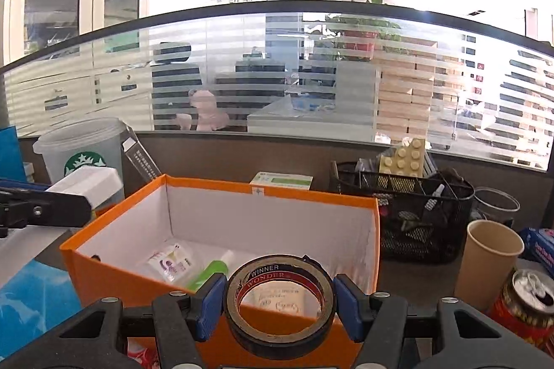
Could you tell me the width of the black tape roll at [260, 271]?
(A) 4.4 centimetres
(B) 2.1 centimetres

A

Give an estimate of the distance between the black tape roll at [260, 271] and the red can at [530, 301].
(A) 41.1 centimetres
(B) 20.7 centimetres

B

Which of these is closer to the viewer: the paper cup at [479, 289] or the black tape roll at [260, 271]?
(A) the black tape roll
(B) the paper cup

A

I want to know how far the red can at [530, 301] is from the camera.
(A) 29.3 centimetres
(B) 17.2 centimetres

B

